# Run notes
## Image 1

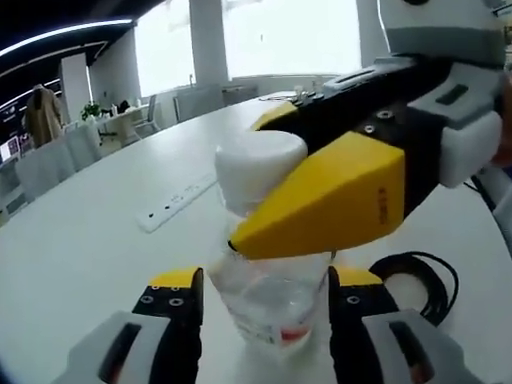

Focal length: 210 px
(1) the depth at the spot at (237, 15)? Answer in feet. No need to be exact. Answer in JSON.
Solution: {"estimate_ft": 7}
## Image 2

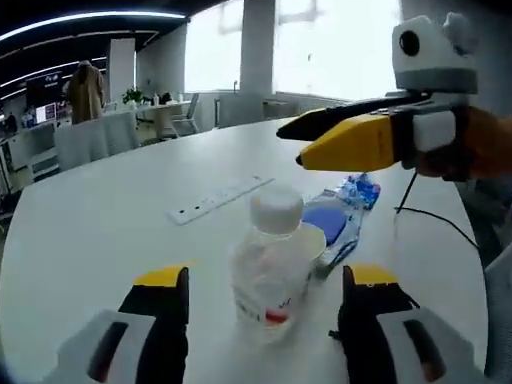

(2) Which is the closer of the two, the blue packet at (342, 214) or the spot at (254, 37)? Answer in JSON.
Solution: {"estimate": "blue packet at (342, 214)"}
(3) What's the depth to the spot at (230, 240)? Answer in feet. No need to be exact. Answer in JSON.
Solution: {"estimate_ft": 1}
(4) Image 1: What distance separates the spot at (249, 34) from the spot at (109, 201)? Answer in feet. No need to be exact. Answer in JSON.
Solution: {"estimate_ft": 9}
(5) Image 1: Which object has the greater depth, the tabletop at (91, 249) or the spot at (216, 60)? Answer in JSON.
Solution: {"estimate": "spot at (216, 60)"}
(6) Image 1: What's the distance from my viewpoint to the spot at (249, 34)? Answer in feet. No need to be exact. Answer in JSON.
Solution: {"estimate_ft": 7}
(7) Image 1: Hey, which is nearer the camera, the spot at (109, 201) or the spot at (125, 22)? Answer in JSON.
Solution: {"estimate": "spot at (109, 201)"}
